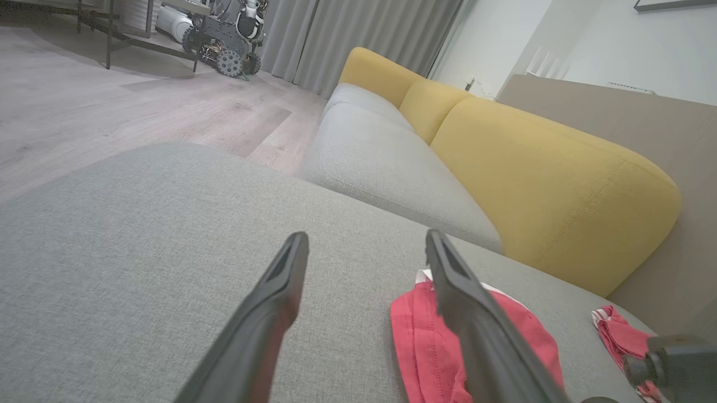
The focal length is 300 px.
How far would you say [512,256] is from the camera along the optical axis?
81.2 centimetres

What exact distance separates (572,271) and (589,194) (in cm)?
20.7

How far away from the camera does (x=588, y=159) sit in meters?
0.72

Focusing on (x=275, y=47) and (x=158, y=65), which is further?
(x=275, y=47)

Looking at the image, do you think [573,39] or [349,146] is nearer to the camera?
[349,146]

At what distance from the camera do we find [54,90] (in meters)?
1.15

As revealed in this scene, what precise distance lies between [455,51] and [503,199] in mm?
2441

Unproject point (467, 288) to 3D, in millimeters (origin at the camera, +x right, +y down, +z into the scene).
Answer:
(28, 23, 75)

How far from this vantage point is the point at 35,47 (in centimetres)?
141.5

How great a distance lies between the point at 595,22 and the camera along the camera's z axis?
5.330 ft

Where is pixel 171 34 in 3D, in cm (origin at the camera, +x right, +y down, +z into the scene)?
(-174.8, -156.0, 280.9)

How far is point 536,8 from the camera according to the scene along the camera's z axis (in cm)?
175.6

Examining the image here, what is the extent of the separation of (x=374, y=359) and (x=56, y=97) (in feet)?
5.06

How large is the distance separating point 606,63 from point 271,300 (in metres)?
2.02

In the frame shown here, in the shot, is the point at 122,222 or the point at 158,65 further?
the point at 158,65

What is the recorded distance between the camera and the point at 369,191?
2.271ft

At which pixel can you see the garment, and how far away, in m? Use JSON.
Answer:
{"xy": [425, 353], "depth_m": 0.226}

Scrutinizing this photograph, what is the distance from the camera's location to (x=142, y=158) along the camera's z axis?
15.39 inches
